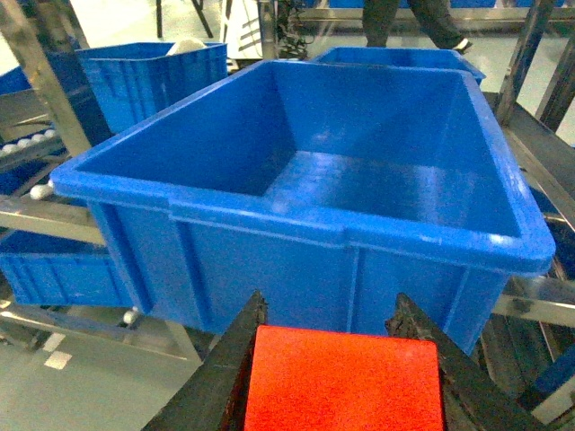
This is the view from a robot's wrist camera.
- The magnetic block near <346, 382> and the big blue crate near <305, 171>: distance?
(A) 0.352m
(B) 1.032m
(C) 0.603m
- C
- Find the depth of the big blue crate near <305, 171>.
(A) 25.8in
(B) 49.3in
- A
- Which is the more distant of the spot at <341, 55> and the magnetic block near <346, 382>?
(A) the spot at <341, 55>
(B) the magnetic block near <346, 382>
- A
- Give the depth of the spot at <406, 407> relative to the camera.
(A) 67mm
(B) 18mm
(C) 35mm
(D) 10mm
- A
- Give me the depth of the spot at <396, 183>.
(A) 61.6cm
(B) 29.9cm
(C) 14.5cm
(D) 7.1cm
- A
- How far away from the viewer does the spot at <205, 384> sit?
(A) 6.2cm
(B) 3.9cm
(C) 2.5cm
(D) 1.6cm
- A
